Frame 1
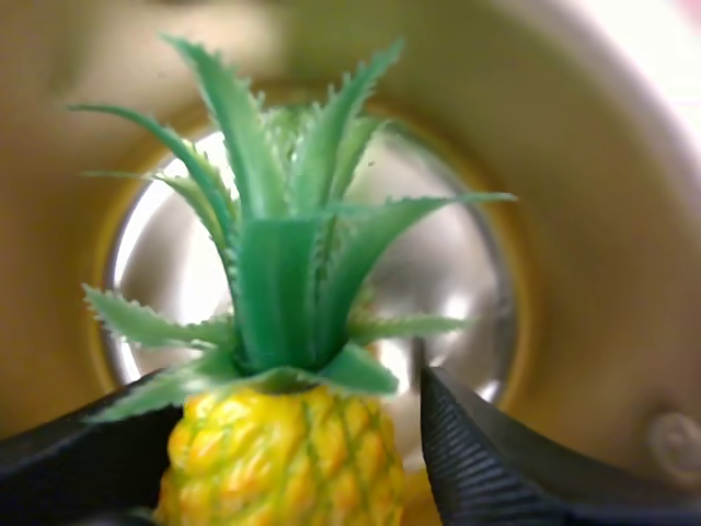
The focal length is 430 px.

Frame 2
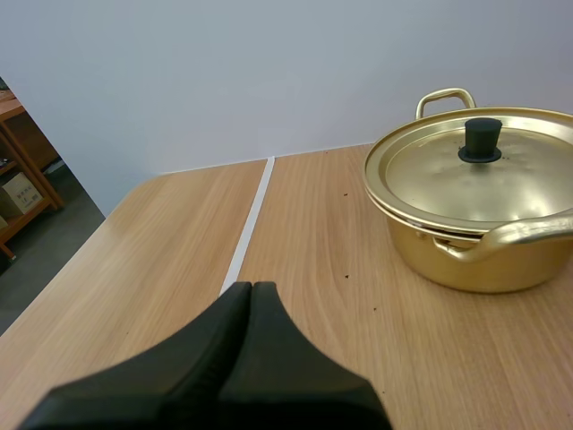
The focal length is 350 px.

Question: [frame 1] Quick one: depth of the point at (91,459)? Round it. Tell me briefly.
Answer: Roughly 0.07 m.

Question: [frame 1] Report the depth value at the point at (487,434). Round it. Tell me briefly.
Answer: 0.07 m, roughly.

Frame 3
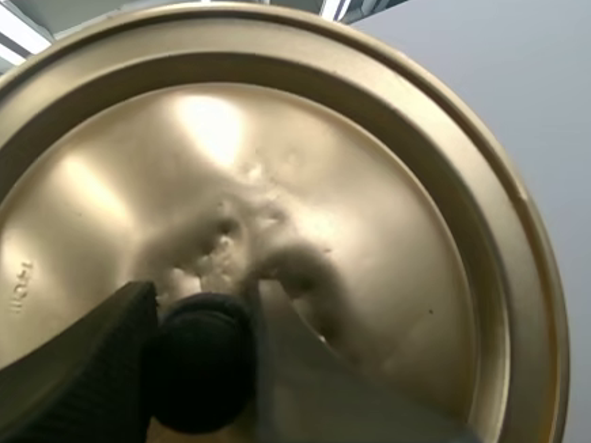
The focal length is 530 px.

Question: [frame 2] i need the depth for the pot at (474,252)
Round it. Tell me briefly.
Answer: Around 0.20 m.

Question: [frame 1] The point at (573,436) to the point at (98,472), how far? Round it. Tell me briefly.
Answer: 0.13 m or so.

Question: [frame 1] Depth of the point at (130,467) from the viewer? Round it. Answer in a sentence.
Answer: The camera is 0.08 m from the point at (130,467).

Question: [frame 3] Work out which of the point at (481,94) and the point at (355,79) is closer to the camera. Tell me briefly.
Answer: Should be the point at (355,79).

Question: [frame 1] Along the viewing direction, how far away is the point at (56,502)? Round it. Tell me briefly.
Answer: Estimated at 0.07 m.

